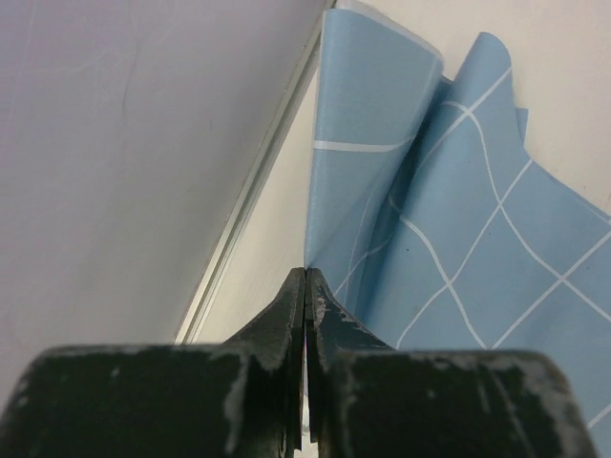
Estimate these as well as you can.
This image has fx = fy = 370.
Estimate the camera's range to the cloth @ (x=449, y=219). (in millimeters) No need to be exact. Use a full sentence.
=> The cloth @ (x=449, y=219) sits 309 millimeters from the camera.
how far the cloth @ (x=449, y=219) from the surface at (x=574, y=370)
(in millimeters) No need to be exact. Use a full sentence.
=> The vector from the cloth @ (x=449, y=219) to the surface at (x=574, y=370) has a length of 144 millimeters.
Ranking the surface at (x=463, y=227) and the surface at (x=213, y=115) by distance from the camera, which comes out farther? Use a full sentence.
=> Comparing the surface at (x=463, y=227) with the surface at (x=213, y=115), the object at greater depth is the surface at (x=213, y=115).
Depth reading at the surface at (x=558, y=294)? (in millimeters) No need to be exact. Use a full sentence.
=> From the look of it, the surface at (x=558, y=294) is 294 millimeters from the camera.
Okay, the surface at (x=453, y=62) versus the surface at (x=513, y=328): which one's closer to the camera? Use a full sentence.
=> Comparing how far the surface at (x=453, y=62) and the surface at (x=513, y=328) are from the camera, the nearer is the surface at (x=513, y=328).
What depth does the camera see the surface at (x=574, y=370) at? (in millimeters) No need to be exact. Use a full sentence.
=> From where the picture was taken, the surface at (x=574, y=370) is about 276 millimeters away.
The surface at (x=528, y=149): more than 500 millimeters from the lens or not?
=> No.
